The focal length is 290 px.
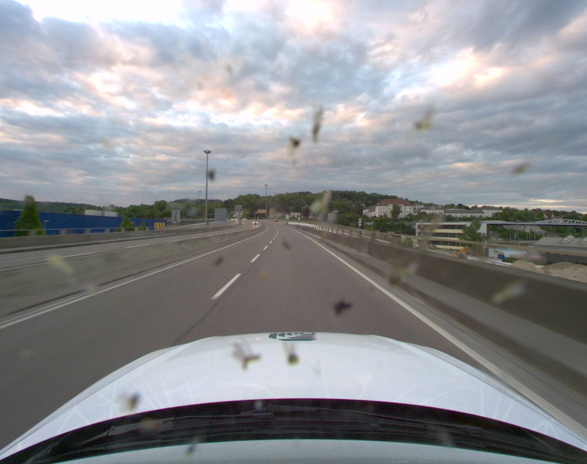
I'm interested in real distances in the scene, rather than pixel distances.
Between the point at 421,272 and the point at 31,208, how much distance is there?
236ft

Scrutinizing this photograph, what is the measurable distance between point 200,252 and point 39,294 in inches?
383

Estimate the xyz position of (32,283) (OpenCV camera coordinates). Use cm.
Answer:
(-574, 112, 633)

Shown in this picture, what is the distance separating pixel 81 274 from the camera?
7780mm

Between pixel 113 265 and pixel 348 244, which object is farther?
pixel 348 244

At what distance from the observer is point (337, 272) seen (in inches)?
356

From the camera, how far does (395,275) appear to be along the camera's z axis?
753cm

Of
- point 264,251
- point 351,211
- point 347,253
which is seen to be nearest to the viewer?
point 347,253

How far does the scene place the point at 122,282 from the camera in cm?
786

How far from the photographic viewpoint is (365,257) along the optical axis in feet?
38.0

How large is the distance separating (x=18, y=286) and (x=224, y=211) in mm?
73493

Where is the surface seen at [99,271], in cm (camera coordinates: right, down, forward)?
(-572, 113, 849)

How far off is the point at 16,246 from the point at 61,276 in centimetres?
1281

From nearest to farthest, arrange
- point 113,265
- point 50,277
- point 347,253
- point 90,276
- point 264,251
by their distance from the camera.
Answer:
point 50,277 → point 90,276 → point 113,265 → point 347,253 → point 264,251

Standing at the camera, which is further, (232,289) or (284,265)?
(284,265)

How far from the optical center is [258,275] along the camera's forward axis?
8718 millimetres

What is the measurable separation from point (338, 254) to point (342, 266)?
13.8 ft

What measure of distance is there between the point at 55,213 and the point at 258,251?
75253 mm

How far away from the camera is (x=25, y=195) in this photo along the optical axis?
54726mm

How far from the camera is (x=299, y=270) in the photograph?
31.9ft

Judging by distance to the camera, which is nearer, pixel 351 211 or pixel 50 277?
pixel 50 277

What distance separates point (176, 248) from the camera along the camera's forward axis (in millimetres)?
14251

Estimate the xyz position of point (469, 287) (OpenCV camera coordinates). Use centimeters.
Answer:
(323, 101, 541)
